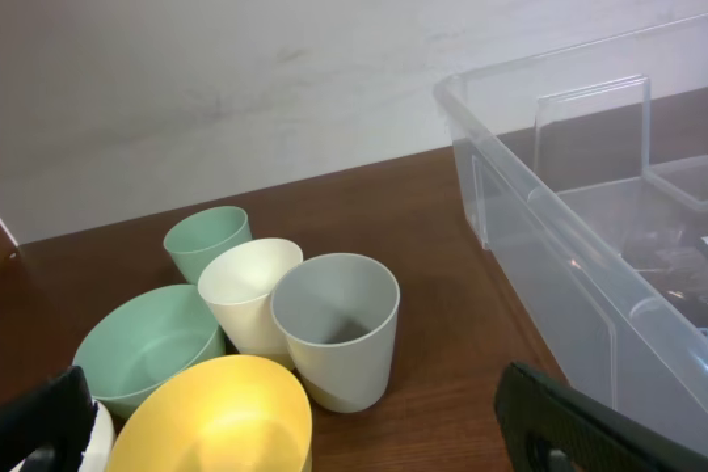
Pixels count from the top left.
can u tell if the container at pixel (584, 119) is left or right of gripper
Options: right | left
-> right
Along the gripper frame's vertical axis, how far is the bowl at pixel (223, 420) from where the gripper points?
Options: up 168mm | down 168mm
-> down 168mm
Would you need to slide right to line up with the bowl at pixel (223, 420)?
Options: No | Yes
-> No
Where does the blue-green cup at pixel (211, 231) sit laterally compared with the fingertips?
Options: left 84mm | right 84mm
-> left 84mm
How much approach distance remains between the fingertips and the container at pixel (584, 119)?
Options: 694mm | 345mm
-> 345mm
What's the camera depth reading for the blue-green cup at pixel (211, 231)?
Options: 192mm | 1868mm | 875mm | 410mm
-> 410mm
